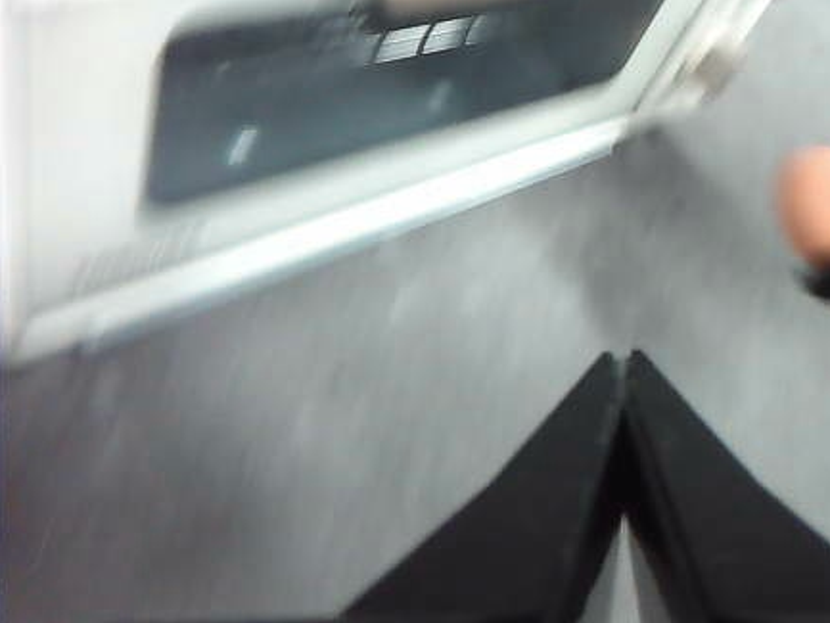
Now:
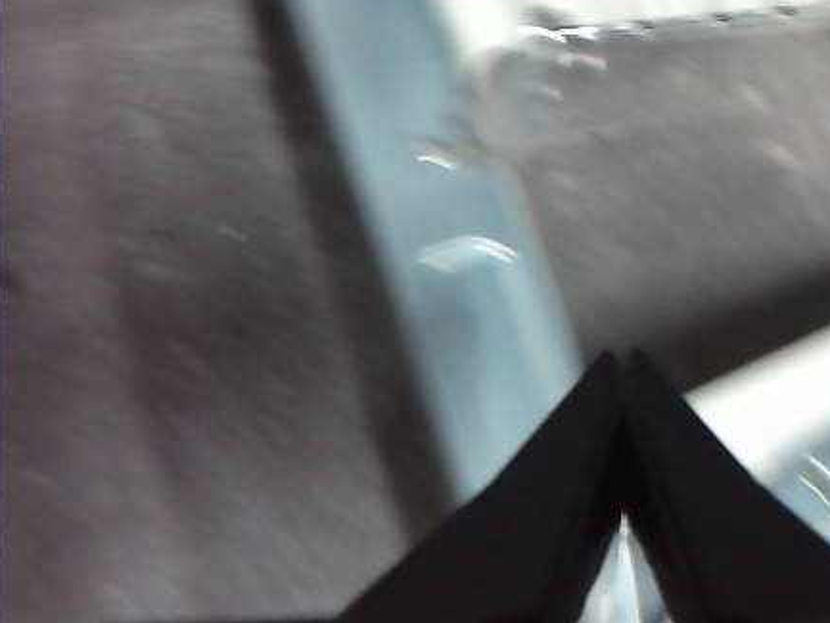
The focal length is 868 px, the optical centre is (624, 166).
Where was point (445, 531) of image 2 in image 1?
on the gripper
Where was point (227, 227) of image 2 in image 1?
[48, 517]
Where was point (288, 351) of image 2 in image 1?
[105, 590]
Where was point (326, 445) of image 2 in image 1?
out of view
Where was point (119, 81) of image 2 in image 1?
out of view
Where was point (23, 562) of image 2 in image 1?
out of view
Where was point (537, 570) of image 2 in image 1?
on the gripper
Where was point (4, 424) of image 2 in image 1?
out of view
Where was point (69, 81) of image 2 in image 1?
out of view
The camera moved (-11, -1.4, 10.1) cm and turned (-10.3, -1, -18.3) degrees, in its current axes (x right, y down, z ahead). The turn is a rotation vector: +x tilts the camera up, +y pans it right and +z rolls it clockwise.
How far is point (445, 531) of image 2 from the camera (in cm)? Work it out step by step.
Same point in image 1: it moves with the camera, so can't triangulate
Depth ≈ 7.9 cm
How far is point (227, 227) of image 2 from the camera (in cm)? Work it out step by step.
Same point in image 1: (48, 517)
Lens distortion: small
Without the rotation = (48, 517) rotated by (10.3, 1, 18.3) degrees = (36, 163)
Disparity in x = 36 − 227 = -191 px
Pixels from centre = 36 − 624 = -588 px
Depth = (focal length × move right − pixels from centre × move ahead) ÷ disparity = (868 × (-11) − (-588) × 10.1) ÷ (-191) = (-9548 − (-5938.8)) ÷ (-191) = -3609.2 ÷ (-191) = 18.9 cm
